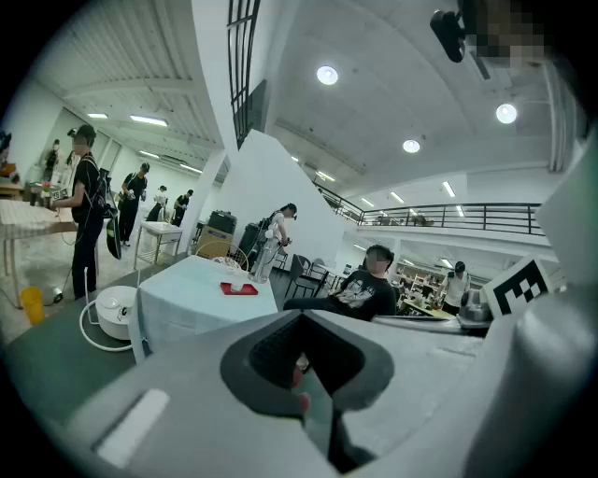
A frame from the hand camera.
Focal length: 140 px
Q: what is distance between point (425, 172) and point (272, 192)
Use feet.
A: 16.5 feet.
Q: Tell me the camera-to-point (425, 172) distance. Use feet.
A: 11.5 feet.
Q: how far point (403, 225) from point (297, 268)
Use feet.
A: 14.0 feet.
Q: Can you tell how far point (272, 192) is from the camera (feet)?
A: 11.8 feet.
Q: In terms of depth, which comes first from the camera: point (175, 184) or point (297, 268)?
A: Point (297, 268).
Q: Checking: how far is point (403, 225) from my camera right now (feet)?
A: 14.0 feet.
